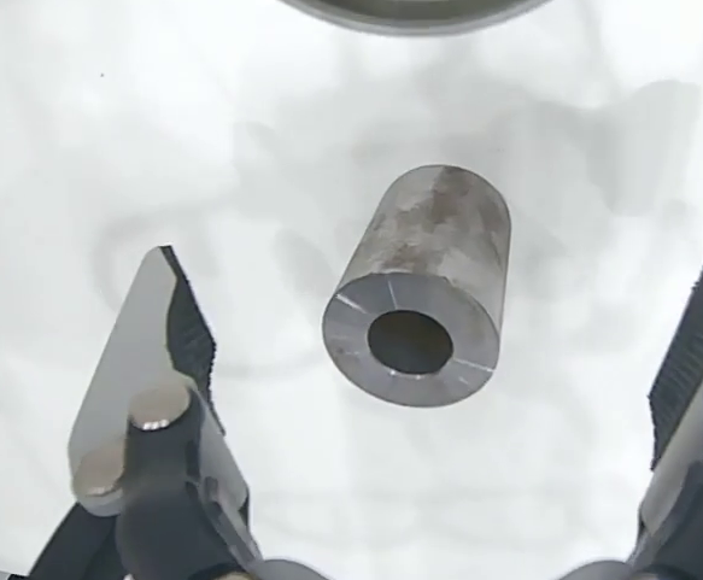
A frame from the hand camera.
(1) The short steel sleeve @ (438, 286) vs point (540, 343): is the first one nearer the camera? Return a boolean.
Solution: true
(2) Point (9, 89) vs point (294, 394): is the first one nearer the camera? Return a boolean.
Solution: true
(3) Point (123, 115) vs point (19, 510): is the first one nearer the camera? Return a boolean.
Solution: true
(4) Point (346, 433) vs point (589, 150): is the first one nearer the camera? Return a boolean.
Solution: false
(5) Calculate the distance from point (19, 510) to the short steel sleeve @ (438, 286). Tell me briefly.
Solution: I get 32.0 centimetres.
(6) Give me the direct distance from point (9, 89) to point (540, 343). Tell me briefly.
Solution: 17.5 centimetres or so.
